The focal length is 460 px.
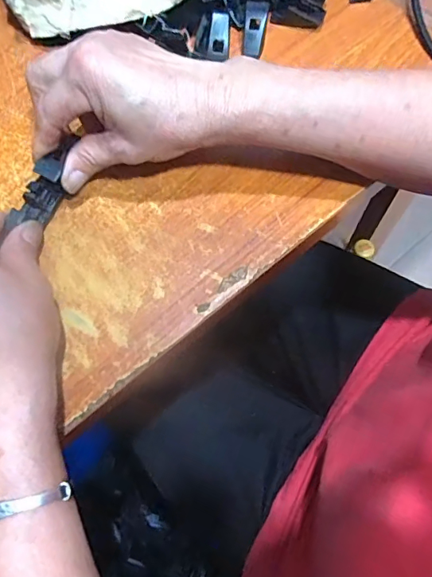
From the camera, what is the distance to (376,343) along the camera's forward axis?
1.428 feet

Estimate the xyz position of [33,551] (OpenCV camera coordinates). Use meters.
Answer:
(-0.084, 0.121, 0.208)

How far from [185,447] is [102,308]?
0.175 m

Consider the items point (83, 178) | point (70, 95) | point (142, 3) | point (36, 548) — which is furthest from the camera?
point (142, 3)

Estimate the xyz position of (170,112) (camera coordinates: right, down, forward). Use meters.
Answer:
(-0.026, -0.101, 0.267)

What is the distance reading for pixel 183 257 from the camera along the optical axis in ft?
1.024

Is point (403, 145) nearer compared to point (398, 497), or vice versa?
point (398, 497)

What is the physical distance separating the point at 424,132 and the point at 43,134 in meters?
0.229

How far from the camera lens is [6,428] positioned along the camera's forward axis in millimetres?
225

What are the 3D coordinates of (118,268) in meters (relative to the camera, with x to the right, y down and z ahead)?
(-0.066, -0.013, 0.312)

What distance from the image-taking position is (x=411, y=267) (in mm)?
914

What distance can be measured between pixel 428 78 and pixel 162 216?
18.1cm

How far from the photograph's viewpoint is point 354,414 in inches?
14.32

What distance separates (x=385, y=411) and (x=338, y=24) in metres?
0.302

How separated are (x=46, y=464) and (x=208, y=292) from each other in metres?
0.139

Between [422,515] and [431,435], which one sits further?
[431,435]

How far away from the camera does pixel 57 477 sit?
0.229m

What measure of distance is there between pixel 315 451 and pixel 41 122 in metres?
0.327

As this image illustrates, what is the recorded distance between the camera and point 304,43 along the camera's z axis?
0.373 m

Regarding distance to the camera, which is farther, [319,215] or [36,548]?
[319,215]

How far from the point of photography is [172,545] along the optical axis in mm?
682

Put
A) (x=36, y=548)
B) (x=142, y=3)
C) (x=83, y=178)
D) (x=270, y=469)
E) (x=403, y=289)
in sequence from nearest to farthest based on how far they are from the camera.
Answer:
(x=36, y=548), (x=83, y=178), (x=142, y=3), (x=270, y=469), (x=403, y=289)

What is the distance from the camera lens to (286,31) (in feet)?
1.241
